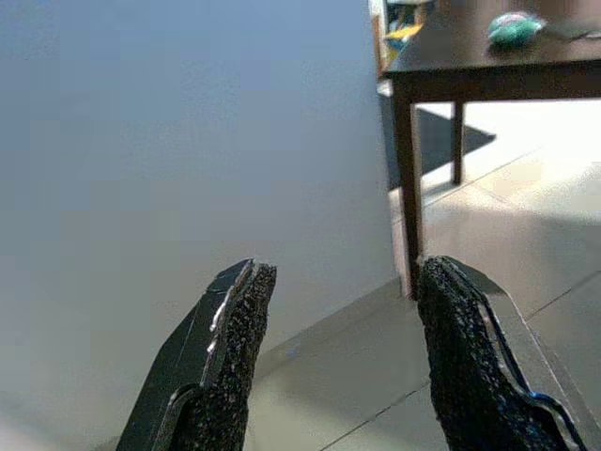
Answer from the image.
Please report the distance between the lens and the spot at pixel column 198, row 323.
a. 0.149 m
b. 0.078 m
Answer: b
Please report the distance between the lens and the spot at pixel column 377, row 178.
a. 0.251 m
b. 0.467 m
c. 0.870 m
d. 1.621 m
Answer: c
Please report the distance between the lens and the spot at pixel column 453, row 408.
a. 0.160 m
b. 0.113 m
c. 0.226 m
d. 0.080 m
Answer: d
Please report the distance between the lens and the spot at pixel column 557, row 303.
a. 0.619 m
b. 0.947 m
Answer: b
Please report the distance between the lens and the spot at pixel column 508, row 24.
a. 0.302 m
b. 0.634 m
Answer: b
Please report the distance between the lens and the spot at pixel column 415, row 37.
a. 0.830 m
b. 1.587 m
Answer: a
